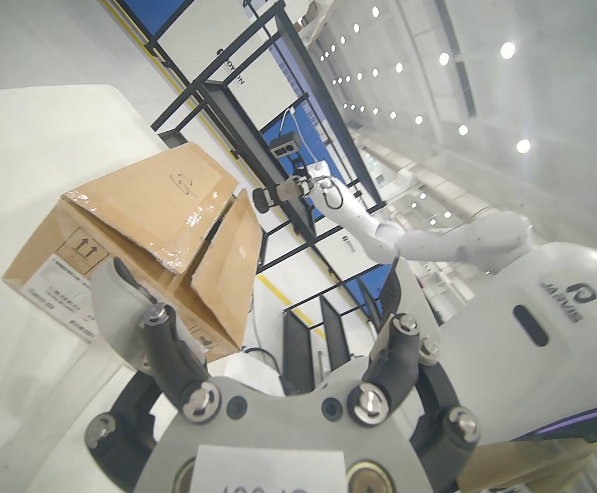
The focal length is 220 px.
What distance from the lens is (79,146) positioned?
386 millimetres

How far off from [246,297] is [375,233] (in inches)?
17.44

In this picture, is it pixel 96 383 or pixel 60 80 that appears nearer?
pixel 96 383

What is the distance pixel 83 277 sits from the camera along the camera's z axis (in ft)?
0.702

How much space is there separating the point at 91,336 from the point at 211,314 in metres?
0.152

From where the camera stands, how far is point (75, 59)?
4.293ft

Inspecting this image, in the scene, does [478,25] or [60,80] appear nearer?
[60,80]

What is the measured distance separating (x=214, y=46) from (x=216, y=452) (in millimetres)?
3301

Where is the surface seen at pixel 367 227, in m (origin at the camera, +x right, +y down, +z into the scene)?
(0.228, -0.064, 0.619)

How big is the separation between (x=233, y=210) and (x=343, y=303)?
11.558 feet

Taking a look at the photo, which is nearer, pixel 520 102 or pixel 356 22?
pixel 520 102

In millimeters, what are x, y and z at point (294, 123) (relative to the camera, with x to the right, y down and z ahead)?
(111, -1595, 2776)

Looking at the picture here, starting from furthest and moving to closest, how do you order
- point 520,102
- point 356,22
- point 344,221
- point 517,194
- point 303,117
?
1. point 356,22
2. point 517,194
3. point 520,102
4. point 303,117
5. point 344,221

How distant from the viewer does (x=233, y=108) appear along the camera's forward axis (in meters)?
1.035

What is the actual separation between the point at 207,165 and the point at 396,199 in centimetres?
596.6

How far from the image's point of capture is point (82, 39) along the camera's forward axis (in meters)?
1.443

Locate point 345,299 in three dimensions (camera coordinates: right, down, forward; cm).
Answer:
(103.5, 82.4, 380.8)

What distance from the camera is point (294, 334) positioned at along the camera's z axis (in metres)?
1.871

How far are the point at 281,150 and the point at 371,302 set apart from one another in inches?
57.38

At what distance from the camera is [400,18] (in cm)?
379.7

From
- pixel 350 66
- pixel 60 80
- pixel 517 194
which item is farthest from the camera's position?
pixel 350 66

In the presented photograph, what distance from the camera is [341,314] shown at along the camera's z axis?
1.986 meters

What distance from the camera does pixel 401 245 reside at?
0.604m
